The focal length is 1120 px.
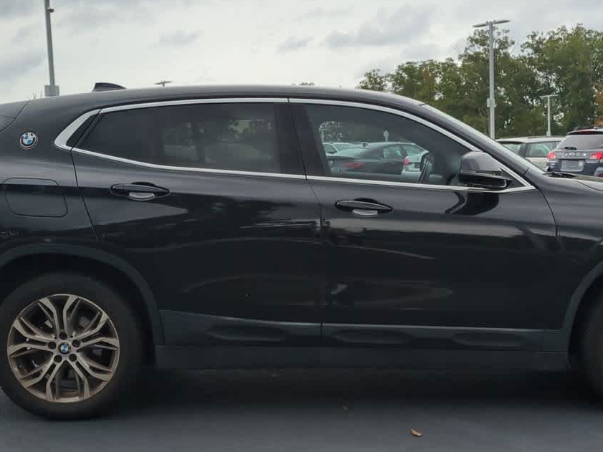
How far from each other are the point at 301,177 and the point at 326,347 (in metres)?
0.89

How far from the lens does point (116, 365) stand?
5.80m

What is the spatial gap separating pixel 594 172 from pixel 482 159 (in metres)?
19.4

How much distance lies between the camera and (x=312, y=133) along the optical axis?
591 cm

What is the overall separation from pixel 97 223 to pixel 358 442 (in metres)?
1.74

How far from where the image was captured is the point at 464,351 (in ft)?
18.8

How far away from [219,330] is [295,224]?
677 millimetres

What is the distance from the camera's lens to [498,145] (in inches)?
240

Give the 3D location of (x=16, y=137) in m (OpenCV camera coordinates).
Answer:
(-1.50, -0.47, 6.01)

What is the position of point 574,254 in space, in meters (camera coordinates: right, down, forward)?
(1.39, 0.15, 5.68)

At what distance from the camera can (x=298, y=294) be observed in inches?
226

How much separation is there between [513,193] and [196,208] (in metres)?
1.63

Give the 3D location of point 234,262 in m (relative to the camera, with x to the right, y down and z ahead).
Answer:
(-0.34, 0.19, 5.76)

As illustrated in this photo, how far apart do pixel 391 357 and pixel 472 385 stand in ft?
3.32

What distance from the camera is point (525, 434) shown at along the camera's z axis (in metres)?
5.41

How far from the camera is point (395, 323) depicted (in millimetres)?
5712

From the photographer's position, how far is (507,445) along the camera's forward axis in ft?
17.2

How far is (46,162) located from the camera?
591cm
